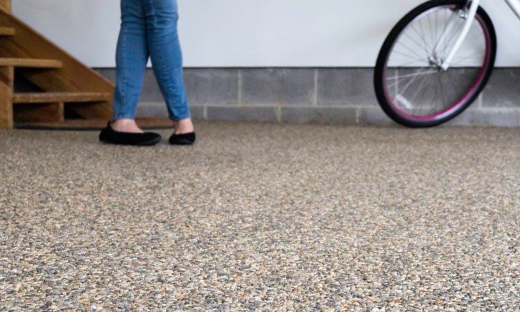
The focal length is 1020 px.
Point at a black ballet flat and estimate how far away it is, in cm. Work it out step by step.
Position in the image: (128, 137)
Opposite edges: (99, 134), (160, 140)
Size in pixels = √((160 - 99)² + (140 - 134)²) = 61 px
Real size ≈ 25.5 cm
Depth = focal length · real size / size in pixels = 1020 · 25.5 / 61 = 426.4 cm
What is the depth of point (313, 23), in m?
5.377
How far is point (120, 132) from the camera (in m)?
4.279
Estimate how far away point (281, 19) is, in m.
5.409
